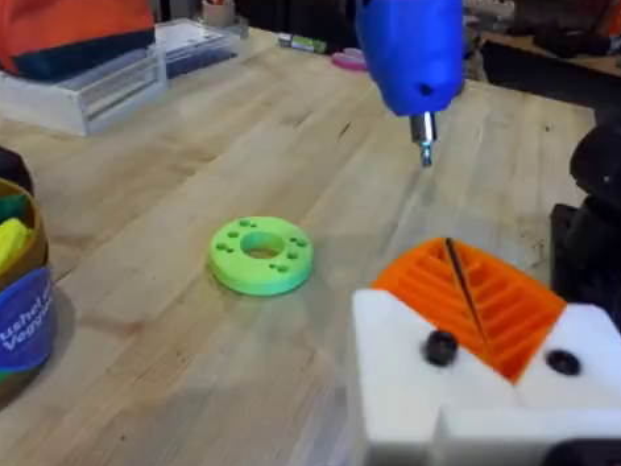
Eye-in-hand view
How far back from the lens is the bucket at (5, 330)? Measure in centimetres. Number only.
27.1

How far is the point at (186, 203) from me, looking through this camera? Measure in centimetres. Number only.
48.5

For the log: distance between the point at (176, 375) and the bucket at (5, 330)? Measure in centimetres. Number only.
10.4

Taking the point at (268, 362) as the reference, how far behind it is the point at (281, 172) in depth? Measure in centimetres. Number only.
21.1

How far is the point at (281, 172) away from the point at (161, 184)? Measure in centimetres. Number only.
13.1

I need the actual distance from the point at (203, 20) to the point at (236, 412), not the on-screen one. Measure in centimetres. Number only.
78.0

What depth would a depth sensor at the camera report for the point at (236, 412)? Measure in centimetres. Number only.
30.8

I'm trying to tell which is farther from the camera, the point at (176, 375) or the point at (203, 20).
point at (203, 20)

